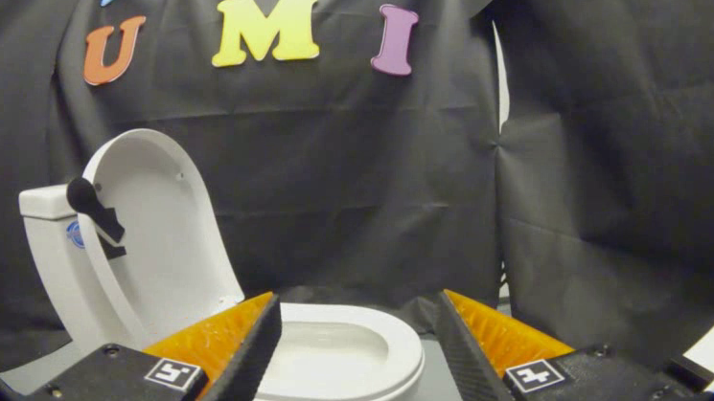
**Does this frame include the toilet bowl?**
Yes

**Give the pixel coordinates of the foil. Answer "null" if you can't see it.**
null

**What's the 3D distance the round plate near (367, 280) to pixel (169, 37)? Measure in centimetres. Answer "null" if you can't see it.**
null

